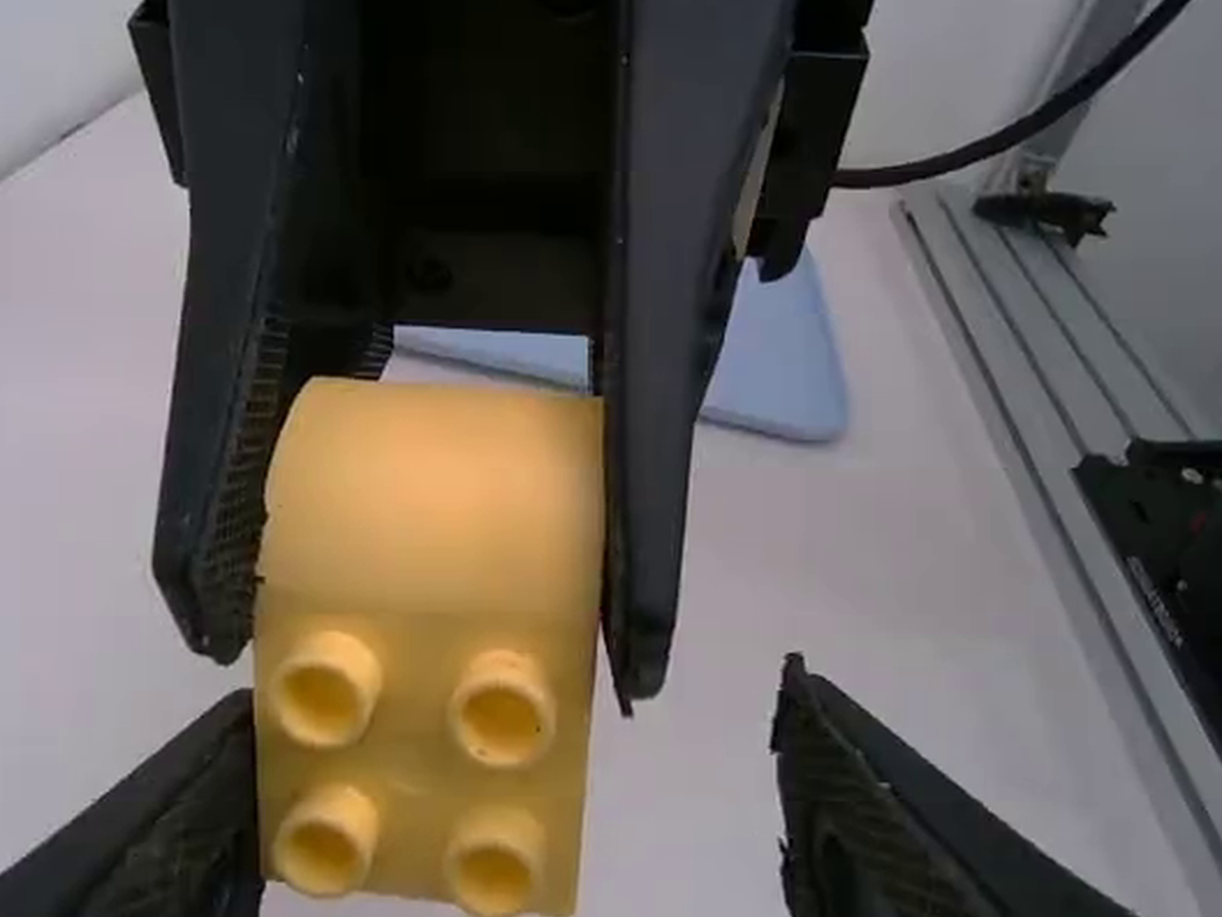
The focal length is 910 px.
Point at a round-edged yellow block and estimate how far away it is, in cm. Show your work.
Pixel: (433, 510)
Edges: (408, 896), (442, 386)
Span in pixels = sqrt((442 - 408)**2 + (896 - 386)**2) = 511 px
True span ~ 4.7 cm
Depth = focal length * true span / span in pixels = 910 * 4.7 / 511 = 8.4 cm
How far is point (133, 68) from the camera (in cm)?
77.5
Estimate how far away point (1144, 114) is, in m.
0.747
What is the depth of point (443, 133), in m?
0.125
